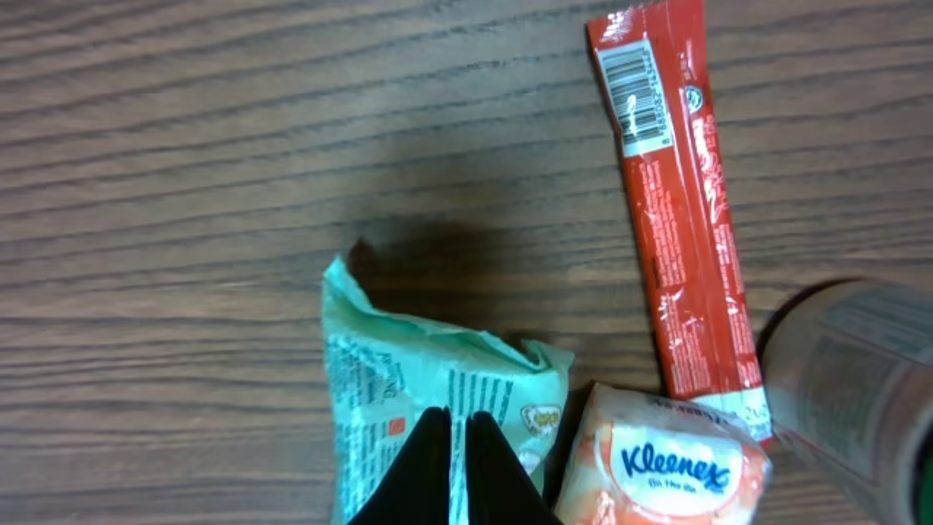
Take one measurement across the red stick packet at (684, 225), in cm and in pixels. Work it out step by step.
Real span ≈ 2.9 cm
Opposite edges: (635, 233), (729, 218)
Span in the image = √((729 − 635)² + (233 − 218)²) = 95 px
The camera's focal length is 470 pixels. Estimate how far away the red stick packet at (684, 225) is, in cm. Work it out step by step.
Depth = focal length × real span / span in the image = 470 × 2.9 / 95 = 14.3 cm
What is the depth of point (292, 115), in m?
0.147
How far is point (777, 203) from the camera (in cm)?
15.4
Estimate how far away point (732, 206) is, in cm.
15.4
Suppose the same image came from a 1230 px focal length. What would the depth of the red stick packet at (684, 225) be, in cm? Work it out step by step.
Depth = focal length × real span / span in the image = 1230 × 2.9 / 95 = 37.5 cm
